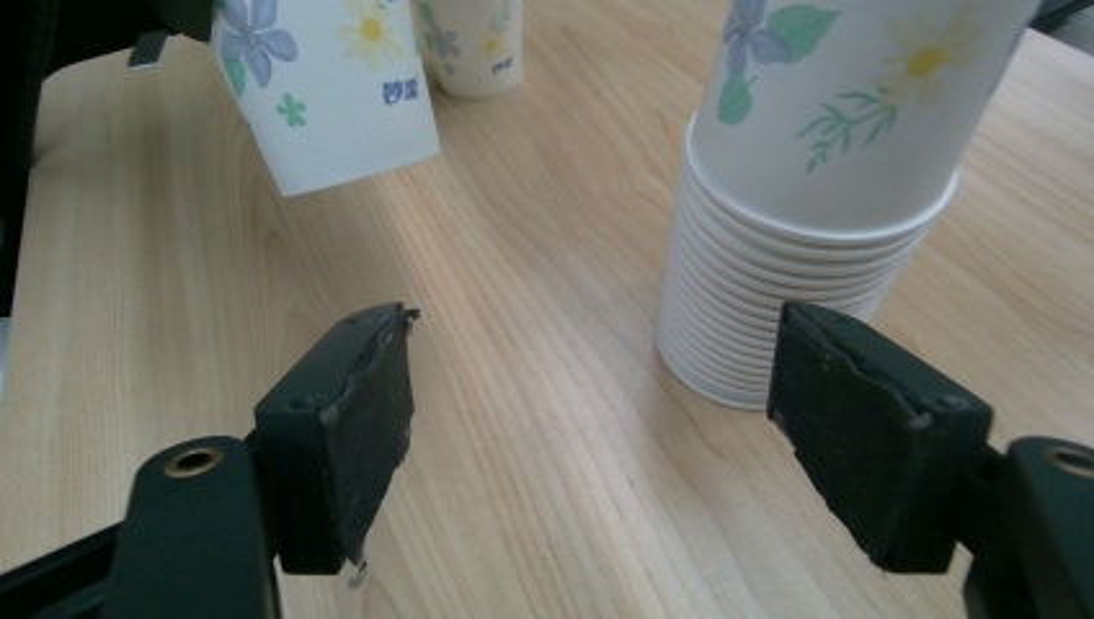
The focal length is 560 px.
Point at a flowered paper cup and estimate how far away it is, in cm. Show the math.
Location: (321, 60)
Opposite edges: (237, 101), (419, 63)
Size in pixels = √((419 − 237)² + (101 − 63)²) = 186 px
True size ≈ 5.3 cm
Depth = focal length × true size / size in pixels = 560 × 5.3 / 186 = 16.0 cm
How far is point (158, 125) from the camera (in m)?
0.354
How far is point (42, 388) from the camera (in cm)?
24.3
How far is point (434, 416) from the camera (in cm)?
22.2
